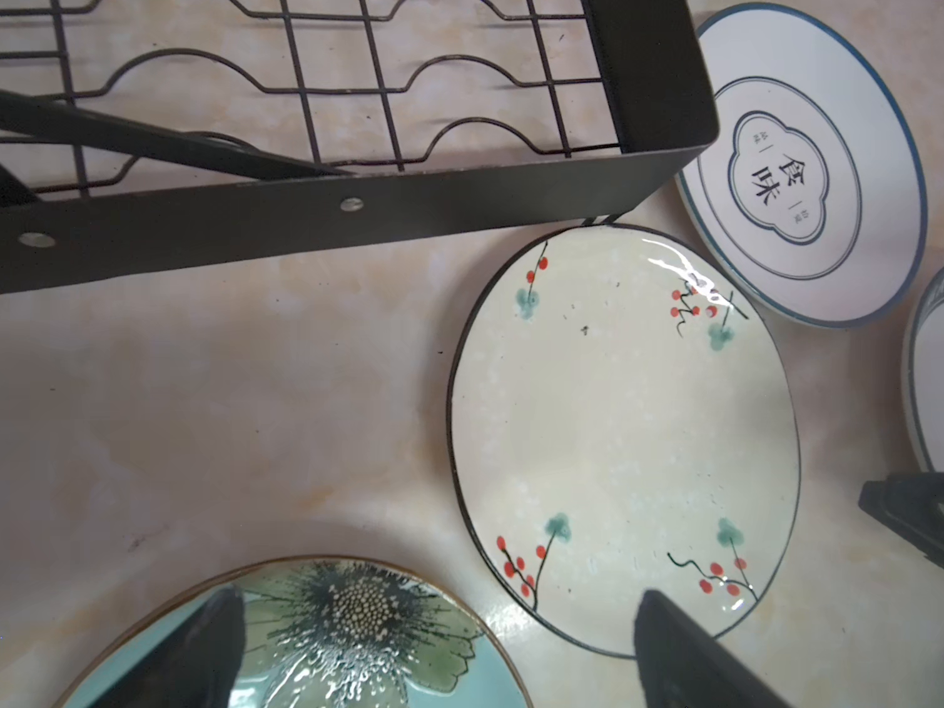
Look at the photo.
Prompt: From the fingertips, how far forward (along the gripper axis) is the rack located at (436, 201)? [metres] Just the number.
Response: 0.115

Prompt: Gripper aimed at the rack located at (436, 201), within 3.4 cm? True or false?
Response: False

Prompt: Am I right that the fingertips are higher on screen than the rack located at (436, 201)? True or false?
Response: False

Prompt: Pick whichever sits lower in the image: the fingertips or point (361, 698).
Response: Point (361, 698)

